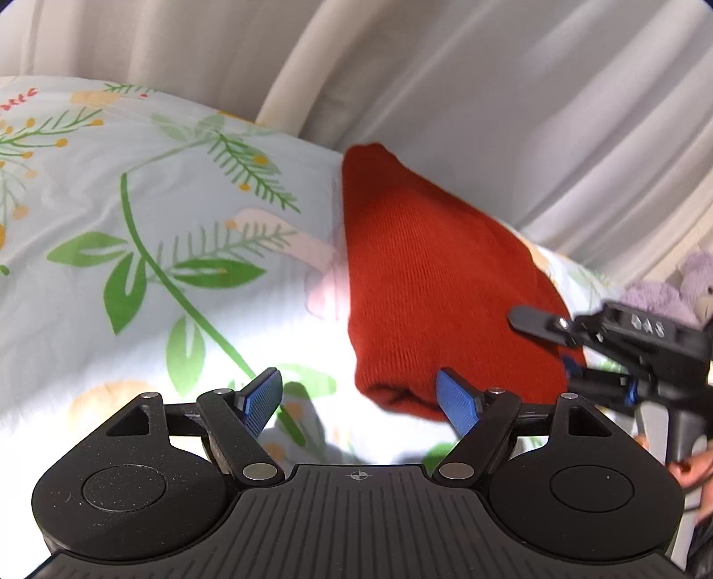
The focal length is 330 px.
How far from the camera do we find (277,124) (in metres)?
0.346

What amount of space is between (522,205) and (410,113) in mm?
269

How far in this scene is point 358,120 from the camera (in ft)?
1.280

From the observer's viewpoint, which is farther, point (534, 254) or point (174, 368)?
point (534, 254)

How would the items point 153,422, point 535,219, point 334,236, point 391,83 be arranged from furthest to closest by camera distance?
point 535,219
point 391,83
point 334,236
point 153,422

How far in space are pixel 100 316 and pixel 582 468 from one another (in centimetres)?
20.3

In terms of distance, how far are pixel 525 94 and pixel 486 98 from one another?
5.9 centimetres

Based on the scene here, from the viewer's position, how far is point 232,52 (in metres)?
0.282

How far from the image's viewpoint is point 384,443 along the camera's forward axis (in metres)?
0.175

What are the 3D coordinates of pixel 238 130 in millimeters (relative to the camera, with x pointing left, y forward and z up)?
(120, 284, 160)

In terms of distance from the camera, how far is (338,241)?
0.870 ft

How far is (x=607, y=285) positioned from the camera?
1.891 feet

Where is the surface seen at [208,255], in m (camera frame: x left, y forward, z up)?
(0.096, 0.196, 0.025)

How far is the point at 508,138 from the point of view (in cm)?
41.6

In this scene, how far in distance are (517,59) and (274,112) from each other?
31.0cm

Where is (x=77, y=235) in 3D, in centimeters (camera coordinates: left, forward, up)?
(17.6, 15.0, 3.7)

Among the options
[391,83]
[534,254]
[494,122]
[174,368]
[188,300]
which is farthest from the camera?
[534,254]

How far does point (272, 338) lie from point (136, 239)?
0.108 metres

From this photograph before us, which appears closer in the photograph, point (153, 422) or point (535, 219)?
point (153, 422)

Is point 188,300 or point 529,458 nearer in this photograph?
point 529,458

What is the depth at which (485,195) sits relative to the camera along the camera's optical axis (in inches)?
19.87

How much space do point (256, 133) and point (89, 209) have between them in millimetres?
184

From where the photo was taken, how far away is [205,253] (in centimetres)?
19.6
